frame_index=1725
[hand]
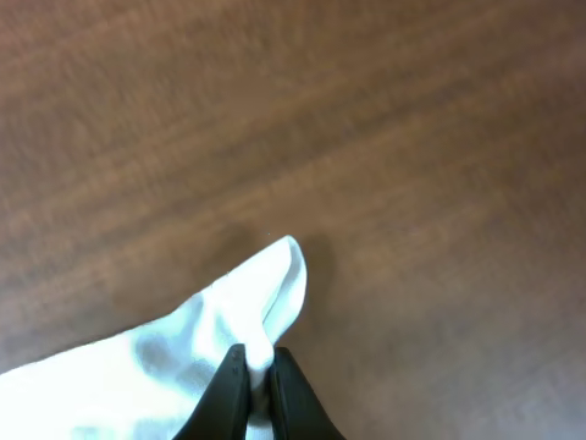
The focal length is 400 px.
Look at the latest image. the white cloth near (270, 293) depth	4 inches
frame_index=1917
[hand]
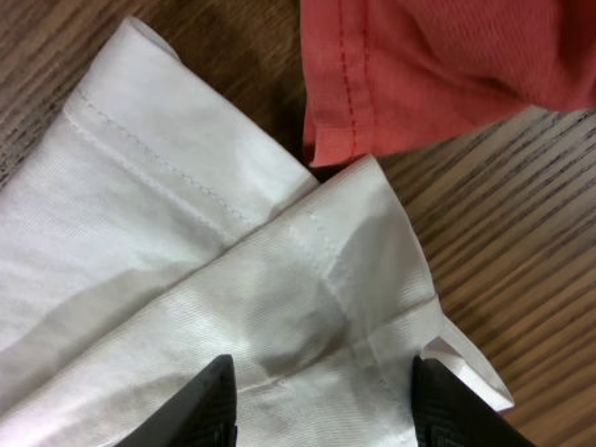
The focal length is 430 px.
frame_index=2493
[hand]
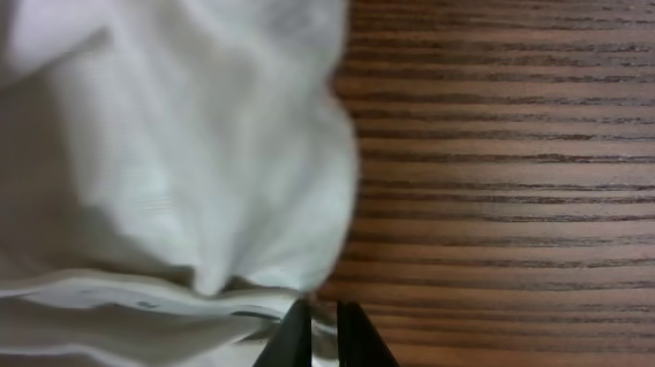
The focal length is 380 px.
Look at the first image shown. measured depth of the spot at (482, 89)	5 inches
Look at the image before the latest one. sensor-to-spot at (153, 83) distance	4 inches
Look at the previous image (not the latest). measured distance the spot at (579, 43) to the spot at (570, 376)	5 inches
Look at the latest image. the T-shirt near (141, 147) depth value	4 inches
